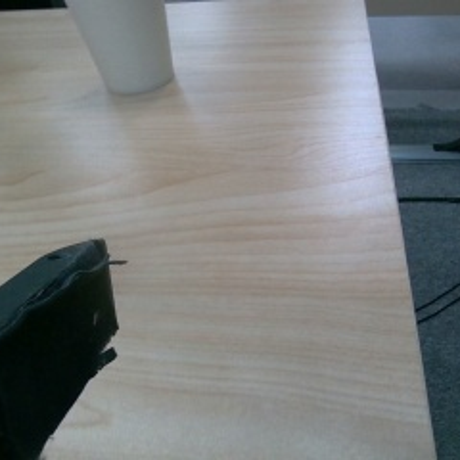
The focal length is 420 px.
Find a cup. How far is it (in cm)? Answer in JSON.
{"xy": [121, 23], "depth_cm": 27.2}
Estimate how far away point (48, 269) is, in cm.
7.5
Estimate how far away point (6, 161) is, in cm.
24.9
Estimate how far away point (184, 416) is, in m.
0.13
